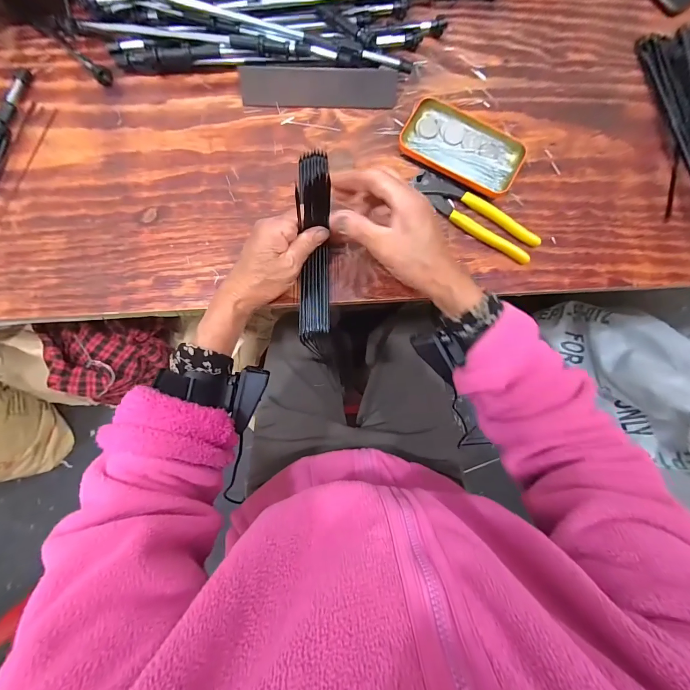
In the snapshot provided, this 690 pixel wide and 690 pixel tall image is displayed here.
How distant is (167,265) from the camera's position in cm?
39.7

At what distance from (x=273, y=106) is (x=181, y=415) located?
393 mm

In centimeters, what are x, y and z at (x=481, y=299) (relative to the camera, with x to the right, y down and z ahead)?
(12.2, -4.0, 29.6)

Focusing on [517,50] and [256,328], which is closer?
[517,50]

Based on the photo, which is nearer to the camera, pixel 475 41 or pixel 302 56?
pixel 302 56

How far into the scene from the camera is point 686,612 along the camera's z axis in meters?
0.18

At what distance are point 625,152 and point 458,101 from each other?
227mm

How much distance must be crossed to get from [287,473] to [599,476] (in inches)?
14.19

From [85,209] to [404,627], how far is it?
0.52 meters

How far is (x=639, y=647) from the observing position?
0.16 m

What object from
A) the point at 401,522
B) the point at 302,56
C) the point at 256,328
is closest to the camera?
the point at 401,522

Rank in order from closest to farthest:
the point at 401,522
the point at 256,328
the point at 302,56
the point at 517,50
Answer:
1. the point at 401,522
2. the point at 302,56
3. the point at 517,50
4. the point at 256,328

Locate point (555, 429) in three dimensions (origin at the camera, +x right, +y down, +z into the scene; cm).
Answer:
(18.4, 7.4, 29.0)

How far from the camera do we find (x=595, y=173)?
16.81 inches

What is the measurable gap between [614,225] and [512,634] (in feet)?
1.50

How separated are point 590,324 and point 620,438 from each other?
61.4 centimetres

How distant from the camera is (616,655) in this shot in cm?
16.7

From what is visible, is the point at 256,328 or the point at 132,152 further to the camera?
the point at 256,328

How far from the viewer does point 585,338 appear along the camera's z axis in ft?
2.67

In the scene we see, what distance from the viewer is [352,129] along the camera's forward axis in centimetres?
42.6

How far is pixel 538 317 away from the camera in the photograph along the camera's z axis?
3.117ft

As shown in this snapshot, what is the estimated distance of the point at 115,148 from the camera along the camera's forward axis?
420 mm

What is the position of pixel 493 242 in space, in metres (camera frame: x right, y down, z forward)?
(0.177, -0.123, 0.397)
